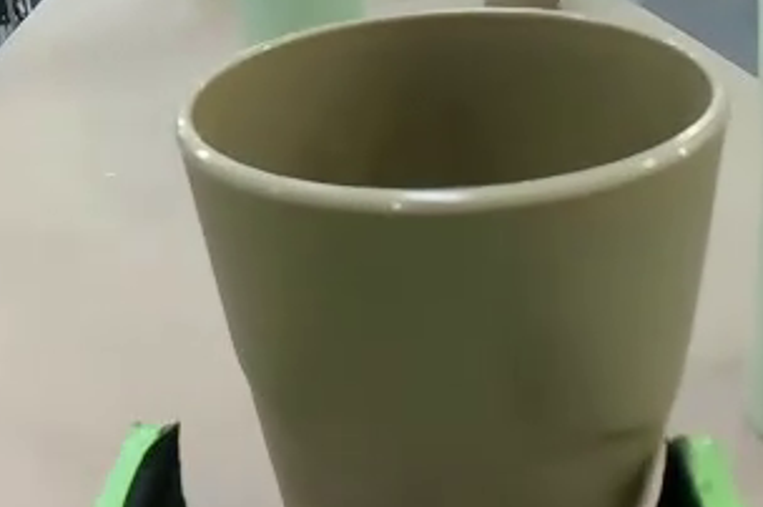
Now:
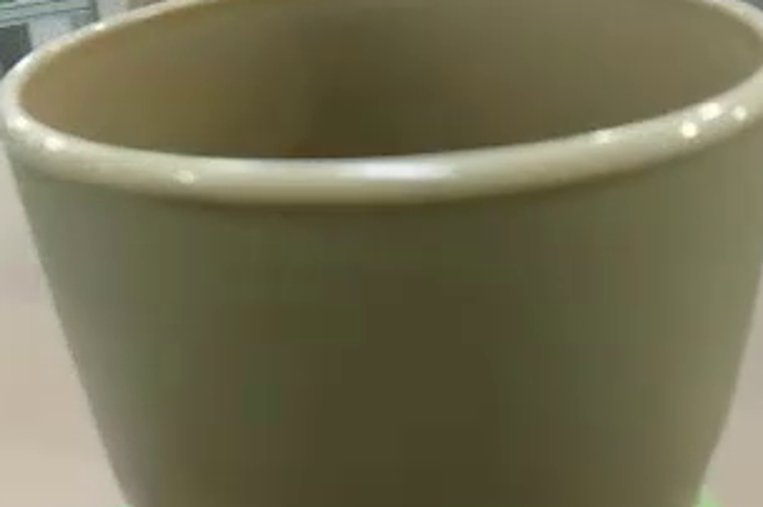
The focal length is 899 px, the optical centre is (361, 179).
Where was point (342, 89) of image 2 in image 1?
moved
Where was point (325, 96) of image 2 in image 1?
moved
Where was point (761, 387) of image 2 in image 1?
hidden
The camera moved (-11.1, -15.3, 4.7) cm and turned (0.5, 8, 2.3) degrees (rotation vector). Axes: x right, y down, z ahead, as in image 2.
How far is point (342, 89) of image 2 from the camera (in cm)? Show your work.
Match in image 1: it moved, so can't triangulate
Depth ~ 12.1 cm
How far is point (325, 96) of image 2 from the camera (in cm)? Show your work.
Match in image 1: it moved, so can't triangulate
Depth ~ 12.1 cm
